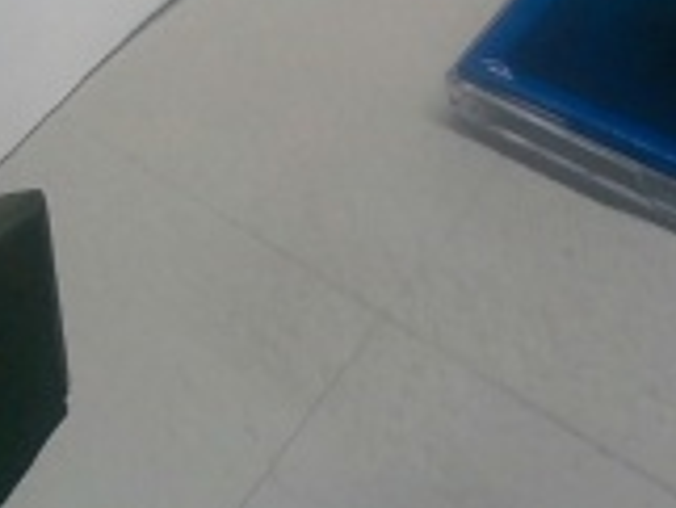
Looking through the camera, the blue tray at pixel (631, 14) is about 20.9 cm away.
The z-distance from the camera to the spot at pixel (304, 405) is 19.8 cm.
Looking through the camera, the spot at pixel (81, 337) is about 21.7 cm away.
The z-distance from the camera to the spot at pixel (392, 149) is 22.3 cm.
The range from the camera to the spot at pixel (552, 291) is 19.7 cm.
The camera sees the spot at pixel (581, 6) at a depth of 21.4 cm.
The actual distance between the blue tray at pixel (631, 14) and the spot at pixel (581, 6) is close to 1.2 cm.
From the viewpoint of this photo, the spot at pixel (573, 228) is 20.3 cm away.
